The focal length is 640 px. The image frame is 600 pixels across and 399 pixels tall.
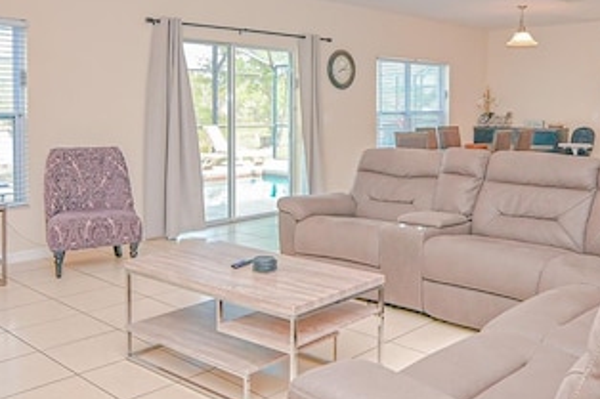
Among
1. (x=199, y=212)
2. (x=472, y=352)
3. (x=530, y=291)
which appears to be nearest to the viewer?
(x=472, y=352)

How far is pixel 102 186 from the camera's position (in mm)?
5568

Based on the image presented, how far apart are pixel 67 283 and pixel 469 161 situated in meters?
3.01

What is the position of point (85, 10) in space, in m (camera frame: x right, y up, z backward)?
(-1.84, 1.65, -5.60)

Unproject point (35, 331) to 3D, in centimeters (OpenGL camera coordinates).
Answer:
(-149, -73, -394)

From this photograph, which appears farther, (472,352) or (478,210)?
(478,210)

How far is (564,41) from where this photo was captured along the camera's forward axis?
9098 millimetres

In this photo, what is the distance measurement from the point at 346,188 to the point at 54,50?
391 cm

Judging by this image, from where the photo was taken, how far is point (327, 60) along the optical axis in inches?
301

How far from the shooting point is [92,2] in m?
5.63

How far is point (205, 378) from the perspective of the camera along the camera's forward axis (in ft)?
10.6

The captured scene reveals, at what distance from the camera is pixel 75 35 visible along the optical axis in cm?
557

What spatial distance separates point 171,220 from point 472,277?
11.4 feet

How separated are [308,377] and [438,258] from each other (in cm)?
221

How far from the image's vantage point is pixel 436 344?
355 cm

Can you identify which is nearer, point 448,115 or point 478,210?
point 478,210

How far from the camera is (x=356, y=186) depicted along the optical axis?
502 cm

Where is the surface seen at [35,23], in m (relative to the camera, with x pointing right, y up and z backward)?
(-2.14, 1.45, -5.33)

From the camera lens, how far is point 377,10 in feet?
26.5

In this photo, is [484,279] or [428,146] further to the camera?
[428,146]

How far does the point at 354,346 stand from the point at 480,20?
6549mm

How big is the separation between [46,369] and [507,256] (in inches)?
95.6

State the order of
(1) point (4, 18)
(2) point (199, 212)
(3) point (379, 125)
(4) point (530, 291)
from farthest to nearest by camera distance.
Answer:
(3) point (379, 125), (2) point (199, 212), (1) point (4, 18), (4) point (530, 291)
